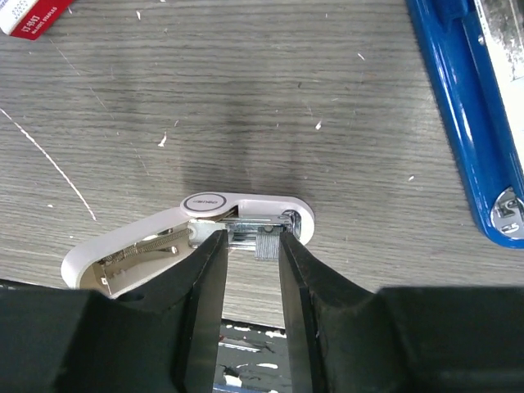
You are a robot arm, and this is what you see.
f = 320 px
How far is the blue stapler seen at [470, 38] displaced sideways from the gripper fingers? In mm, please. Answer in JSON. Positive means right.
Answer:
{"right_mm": 73}
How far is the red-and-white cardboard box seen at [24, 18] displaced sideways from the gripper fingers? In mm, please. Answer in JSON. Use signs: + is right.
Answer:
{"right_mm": -99}
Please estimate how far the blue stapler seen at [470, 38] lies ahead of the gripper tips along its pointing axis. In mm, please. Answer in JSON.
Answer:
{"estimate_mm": 26}
